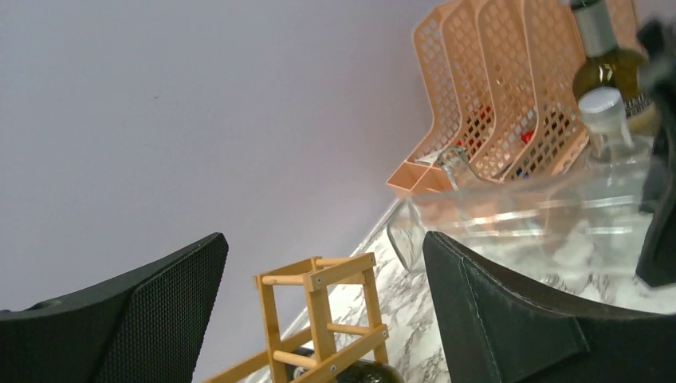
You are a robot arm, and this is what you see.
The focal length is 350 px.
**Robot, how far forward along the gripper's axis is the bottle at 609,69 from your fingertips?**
Approx. 26.1 cm

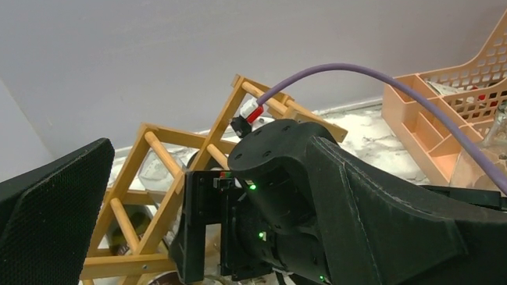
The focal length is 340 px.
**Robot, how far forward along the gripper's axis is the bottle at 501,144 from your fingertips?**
Approx. 9.9 cm

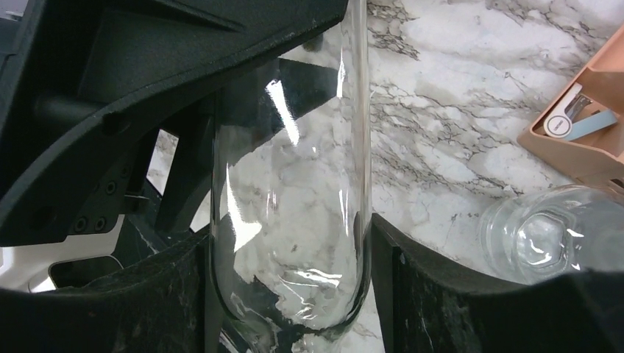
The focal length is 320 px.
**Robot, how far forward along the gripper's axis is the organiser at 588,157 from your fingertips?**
Approx. 11.4 cm

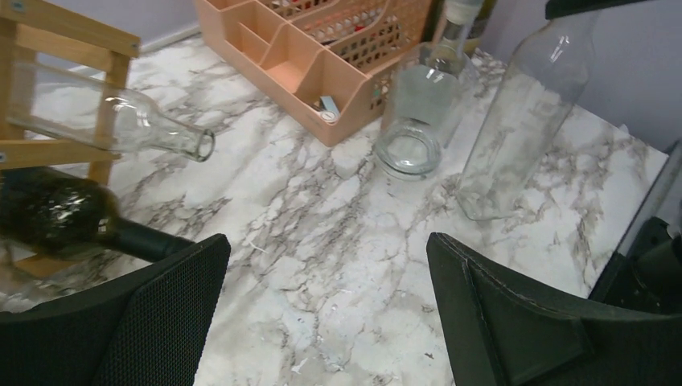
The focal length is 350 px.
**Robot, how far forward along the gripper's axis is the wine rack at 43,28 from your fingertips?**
Approx. 17.4 cm

